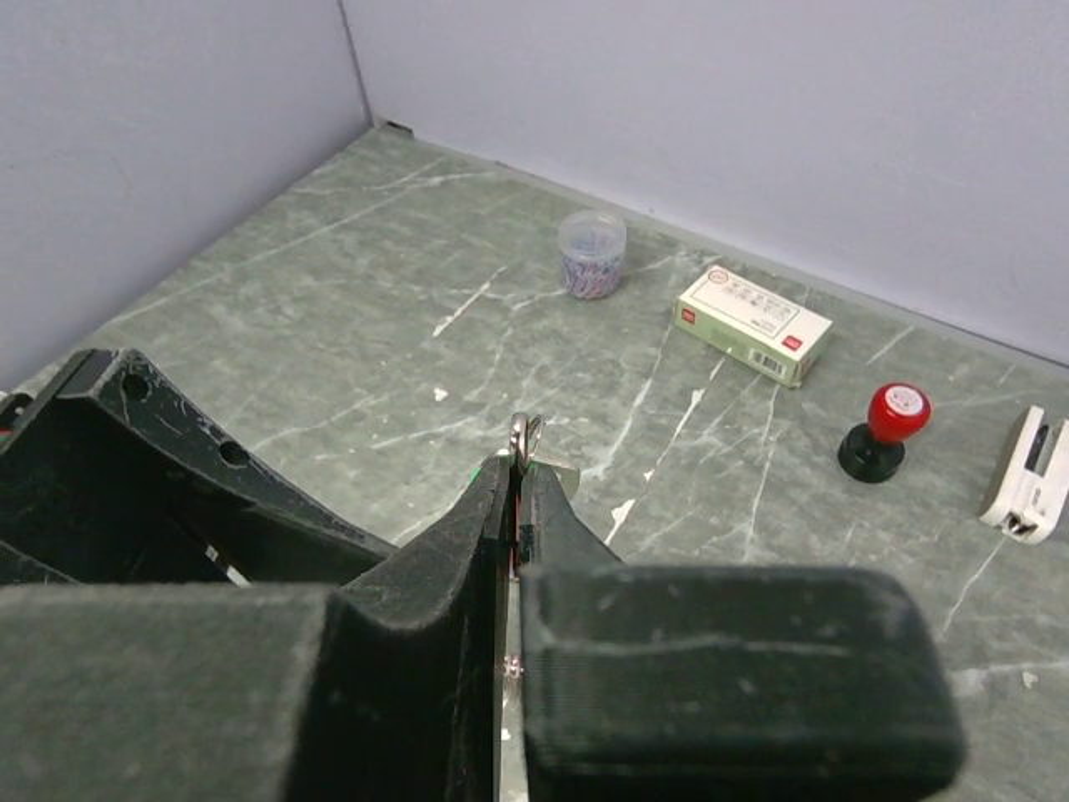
The real-world length of the green-and-white box comes to approximately 114 mm.
From the image, the width of the green-and-white box is estimated at 62 mm.
The green-and-white box sits 513 mm from the camera.
The white stapler at (1023,502) lies at a distance from the green-and-white box at (762,329) of about 208 mm.
